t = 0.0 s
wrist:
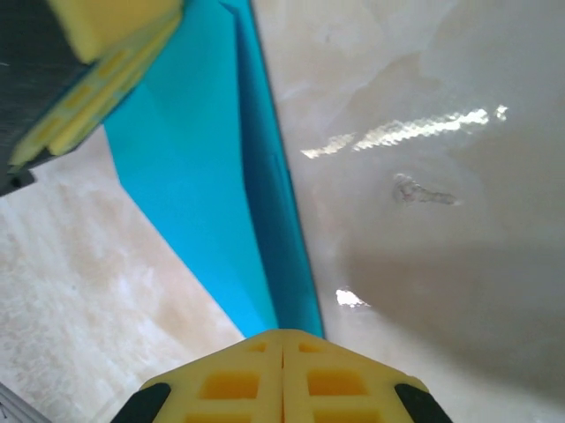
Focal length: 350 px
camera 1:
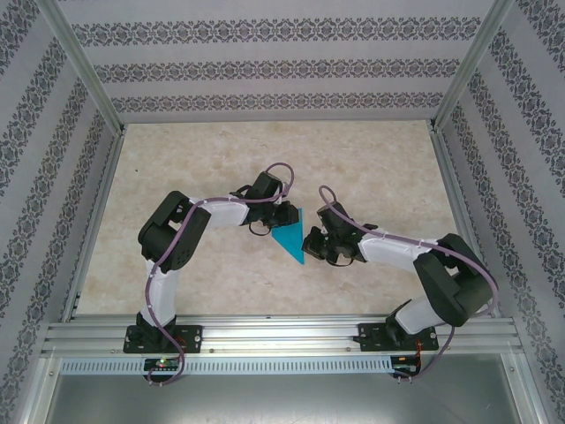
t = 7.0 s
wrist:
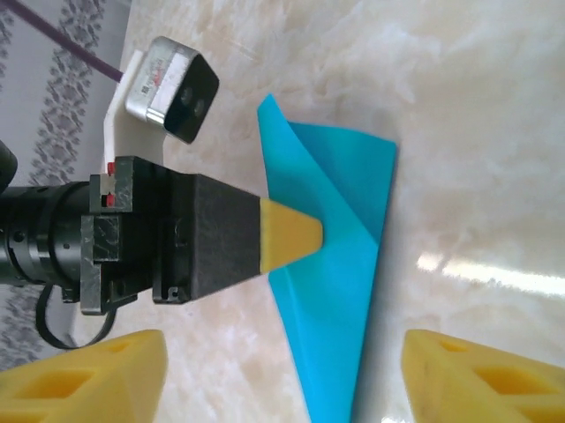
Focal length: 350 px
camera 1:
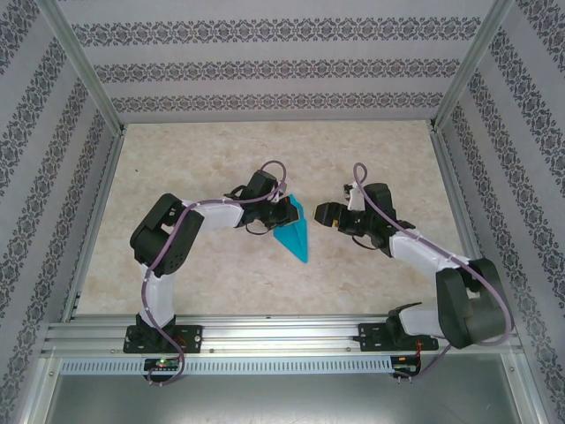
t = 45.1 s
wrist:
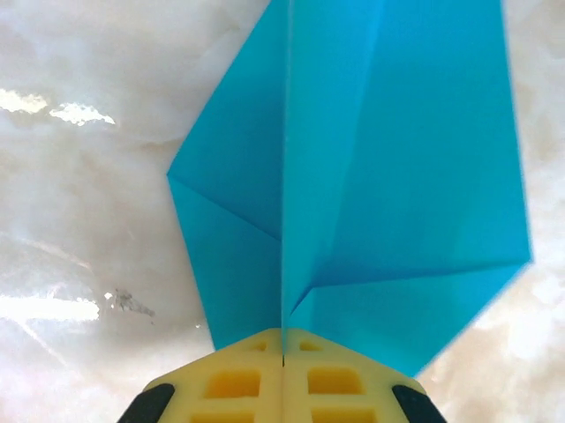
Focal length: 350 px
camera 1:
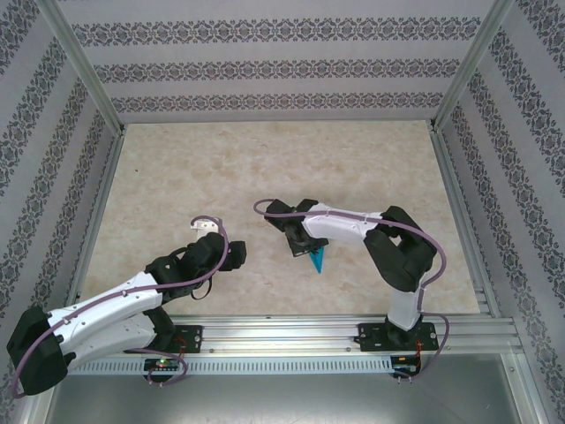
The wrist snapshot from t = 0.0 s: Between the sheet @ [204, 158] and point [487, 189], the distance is 86 millimeters.
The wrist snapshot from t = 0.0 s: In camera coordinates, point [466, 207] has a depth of 78 millimeters.
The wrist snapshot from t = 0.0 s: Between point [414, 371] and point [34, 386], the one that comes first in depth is point [414, 371].
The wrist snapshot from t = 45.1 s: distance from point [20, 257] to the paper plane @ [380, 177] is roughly 103 millimeters
